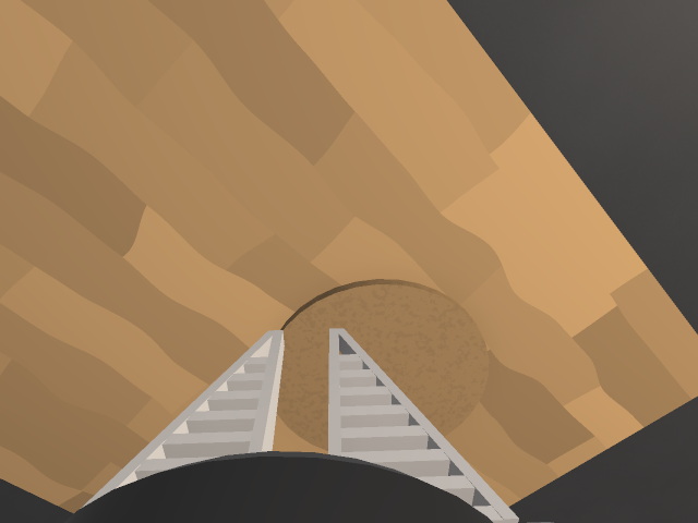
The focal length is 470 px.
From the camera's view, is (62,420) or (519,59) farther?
(62,420)

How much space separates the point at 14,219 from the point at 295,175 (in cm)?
9.7

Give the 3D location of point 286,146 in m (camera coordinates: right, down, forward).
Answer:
(-0.020, -0.037, 0.154)

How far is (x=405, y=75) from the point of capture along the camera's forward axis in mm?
146

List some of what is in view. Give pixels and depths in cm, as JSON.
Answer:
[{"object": "coaster", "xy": [397, 339], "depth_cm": 18.7}]

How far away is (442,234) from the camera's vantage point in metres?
0.171

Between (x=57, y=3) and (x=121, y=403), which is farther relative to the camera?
(x=121, y=403)

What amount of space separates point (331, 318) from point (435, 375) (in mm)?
52

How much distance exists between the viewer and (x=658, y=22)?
5.62 inches

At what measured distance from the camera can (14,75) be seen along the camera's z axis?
141mm

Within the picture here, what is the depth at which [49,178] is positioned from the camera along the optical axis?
0.155m

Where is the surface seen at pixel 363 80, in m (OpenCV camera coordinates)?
(0.005, -0.056, 0.146)

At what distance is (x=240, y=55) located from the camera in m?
0.141

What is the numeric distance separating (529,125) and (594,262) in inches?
2.42

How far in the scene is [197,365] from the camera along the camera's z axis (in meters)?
0.193

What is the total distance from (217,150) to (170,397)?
10.9 centimetres

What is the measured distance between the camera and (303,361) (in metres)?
0.190

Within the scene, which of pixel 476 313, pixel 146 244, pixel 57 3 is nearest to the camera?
pixel 57 3
